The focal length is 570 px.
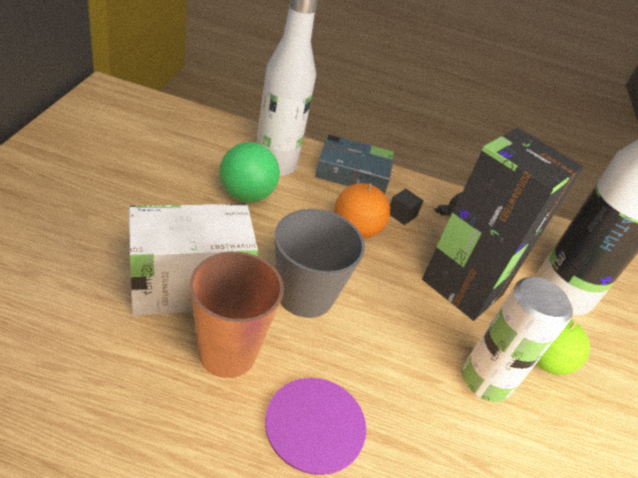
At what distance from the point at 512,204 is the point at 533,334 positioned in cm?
12.7

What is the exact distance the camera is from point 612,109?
2.608 m

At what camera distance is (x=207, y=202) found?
2.293 feet

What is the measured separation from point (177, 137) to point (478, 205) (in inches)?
16.61

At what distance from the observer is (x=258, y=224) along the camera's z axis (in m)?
0.688

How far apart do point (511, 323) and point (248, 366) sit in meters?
0.240

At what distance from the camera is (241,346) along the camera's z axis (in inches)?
19.19

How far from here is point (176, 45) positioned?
79.44 inches

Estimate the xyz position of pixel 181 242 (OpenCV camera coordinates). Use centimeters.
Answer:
(-12.5, 0.3, 52.4)

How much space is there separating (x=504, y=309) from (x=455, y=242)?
0.122 metres

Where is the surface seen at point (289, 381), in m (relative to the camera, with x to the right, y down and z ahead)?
(-0.028, 0.135, 0.541)

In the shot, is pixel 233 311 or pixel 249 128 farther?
pixel 249 128

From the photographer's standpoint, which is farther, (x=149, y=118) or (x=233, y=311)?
(x=149, y=118)

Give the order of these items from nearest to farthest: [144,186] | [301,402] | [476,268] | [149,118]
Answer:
1. [301,402]
2. [476,268]
3. [144,186]
4. [149,118]

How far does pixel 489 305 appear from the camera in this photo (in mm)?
654

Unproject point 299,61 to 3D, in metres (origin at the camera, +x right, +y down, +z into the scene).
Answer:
(-0.022, -0.205, 0.661)

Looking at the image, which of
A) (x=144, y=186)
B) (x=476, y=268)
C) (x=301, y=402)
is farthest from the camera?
(x=144, y=186)

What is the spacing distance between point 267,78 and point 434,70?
6.638 feet

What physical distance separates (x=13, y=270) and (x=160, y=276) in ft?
0.540

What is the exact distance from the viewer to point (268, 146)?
0.736 metres

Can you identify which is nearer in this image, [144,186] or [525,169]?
[525,169]

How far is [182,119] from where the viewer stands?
81.3 centimetres

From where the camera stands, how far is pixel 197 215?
0.553m
